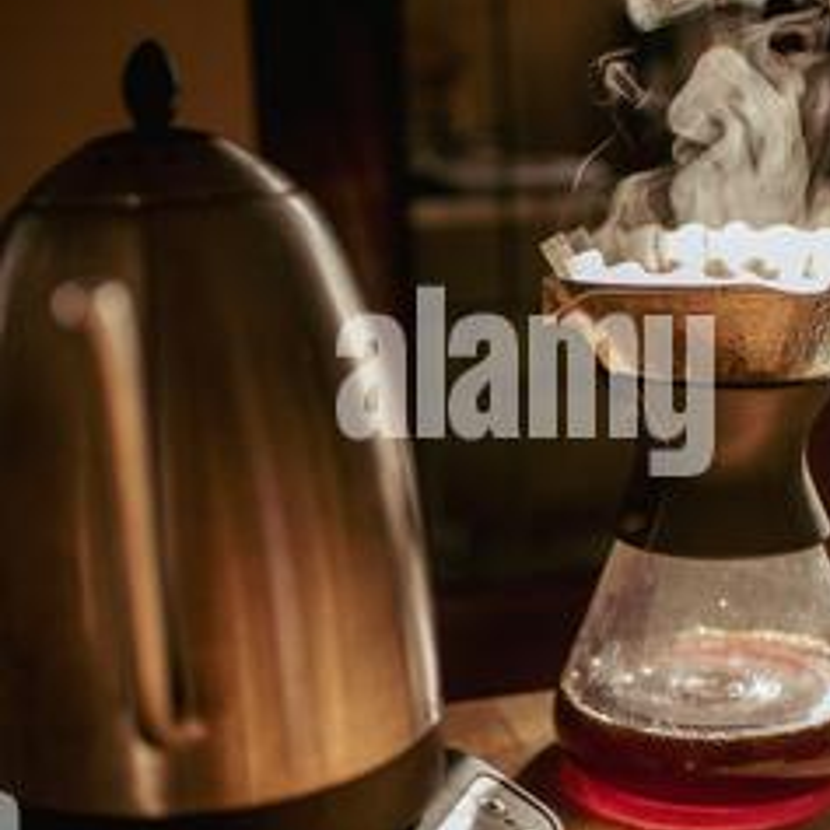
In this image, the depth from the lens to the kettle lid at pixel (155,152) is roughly 75.3 centimeters.
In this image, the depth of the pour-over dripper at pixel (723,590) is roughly 90.8 centimeters.
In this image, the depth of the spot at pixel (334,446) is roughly 75.2 centimeters.
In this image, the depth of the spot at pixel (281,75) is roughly 123.4 centimeters.
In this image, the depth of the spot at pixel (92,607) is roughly 73.5 centimeters.
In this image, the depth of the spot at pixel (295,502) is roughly 74.1 centimeters.
